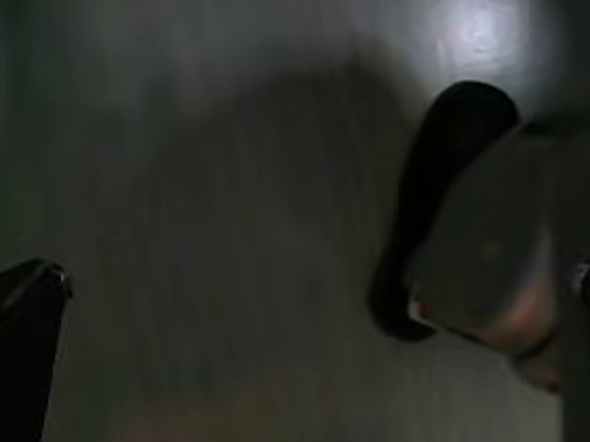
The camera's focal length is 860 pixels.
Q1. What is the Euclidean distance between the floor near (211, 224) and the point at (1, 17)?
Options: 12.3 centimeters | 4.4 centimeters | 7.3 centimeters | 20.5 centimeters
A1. 20.5 centimeters

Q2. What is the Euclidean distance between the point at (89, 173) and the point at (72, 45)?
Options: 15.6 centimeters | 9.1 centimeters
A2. 9.1 centimeters

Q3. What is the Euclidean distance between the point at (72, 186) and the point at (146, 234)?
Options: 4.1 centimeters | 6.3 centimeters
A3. 6.3 centimeters

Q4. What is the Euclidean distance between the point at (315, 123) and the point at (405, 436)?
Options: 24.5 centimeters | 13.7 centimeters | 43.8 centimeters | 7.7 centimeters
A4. 24.5 centimeters

